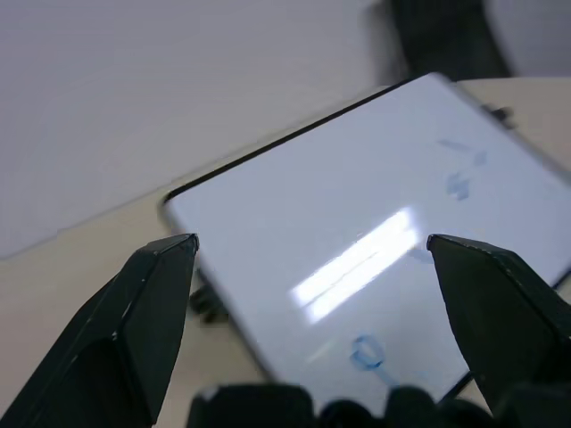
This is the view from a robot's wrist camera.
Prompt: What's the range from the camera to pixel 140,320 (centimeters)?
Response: around 6.5 centimeters

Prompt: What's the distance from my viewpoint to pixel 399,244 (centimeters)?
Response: around 23.2 centimeters

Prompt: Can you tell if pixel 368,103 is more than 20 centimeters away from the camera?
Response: yep

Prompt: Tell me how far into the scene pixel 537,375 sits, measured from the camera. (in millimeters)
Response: around 64 millimeters

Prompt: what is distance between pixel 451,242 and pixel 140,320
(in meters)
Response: around 0.077 meters

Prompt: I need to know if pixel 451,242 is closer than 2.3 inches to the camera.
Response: nope

